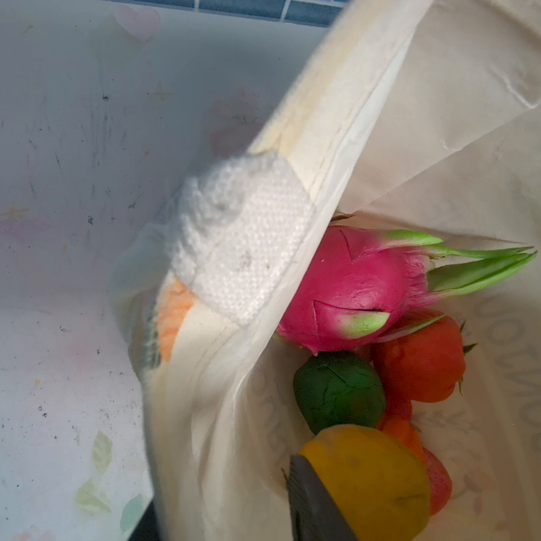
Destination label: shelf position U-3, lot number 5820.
[request] If the gripper moves 20 centimeters in the direction it points, is it still short of the pink dragon fruit at (346, 285), or not?
[reply] no
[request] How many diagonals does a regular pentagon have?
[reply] A regular pentagon has five diagonals.
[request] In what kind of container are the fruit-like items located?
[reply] A cream-coloured bag
[request] Tell me the sideways distance I'd have to cover to line up with the pink dragon fruit at (346, 285). [centimeters] Digits only. Count right as positive.
[reply] 6.3
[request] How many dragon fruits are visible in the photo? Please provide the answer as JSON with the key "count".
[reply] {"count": 1}
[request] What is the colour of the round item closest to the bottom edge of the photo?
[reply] The round item closest to the bottom edge is yellow.
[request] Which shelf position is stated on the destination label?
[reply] The stated shelf position is U-3.
